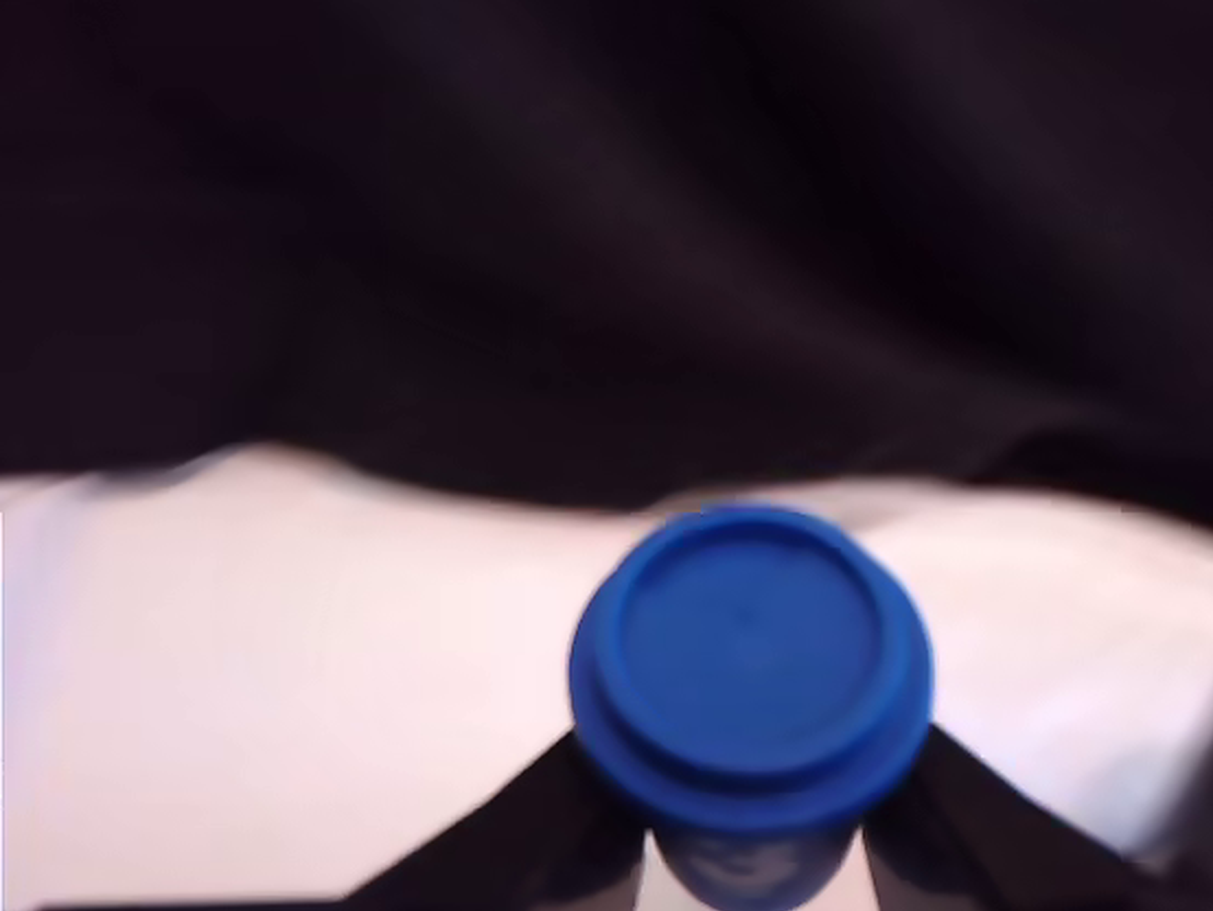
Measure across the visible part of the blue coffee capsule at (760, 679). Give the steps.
True span ≈ 3.1 cm
Edges: (642, 813), (872, 555)
Apparent span = √((872 - 642)² + (813 - 555)²) = 346 px
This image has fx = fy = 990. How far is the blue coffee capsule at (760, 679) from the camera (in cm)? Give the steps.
Depth = focal length × true span / apparent span = 990 × 3.1 / 346 = 8.9 cm
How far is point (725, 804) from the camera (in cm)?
8.1
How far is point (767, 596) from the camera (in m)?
0.09
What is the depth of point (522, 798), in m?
0.10
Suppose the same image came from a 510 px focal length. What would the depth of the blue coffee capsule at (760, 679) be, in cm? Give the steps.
Depth = focal length × true span / apparent span = 510 × 3.1 / 346 = 4.6 cm
